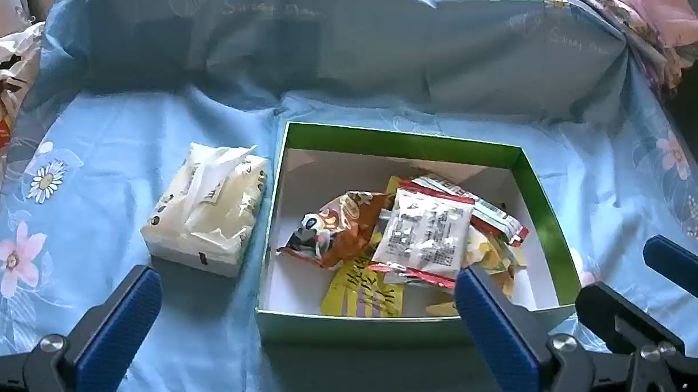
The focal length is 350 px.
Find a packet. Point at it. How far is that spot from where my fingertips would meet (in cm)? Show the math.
Where the fingertips would meet: at (312, 260), depth ~ 13.1 cm
Packet: at (331, 234), depth ~ 27.5 cm
Forward = object depth - fingertip depth = 27.5 - 13.1 = 14.4 cm
Right of the fingertips ~ 1.5 cm
Down from the fingertips ~ 1.7 cm
Distance = sqrt(forward**2 + right**2 + down**2) = sqrt(14.4**2 + 1.5**2 + 1.7**2) = 14.6 cm
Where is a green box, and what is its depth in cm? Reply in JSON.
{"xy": [325, 162], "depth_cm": 37.7}
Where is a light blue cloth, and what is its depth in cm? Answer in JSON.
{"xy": [166, 51], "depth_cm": 50.9}
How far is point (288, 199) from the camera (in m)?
0.367
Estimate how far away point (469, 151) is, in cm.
36.2
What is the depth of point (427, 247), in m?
0.253
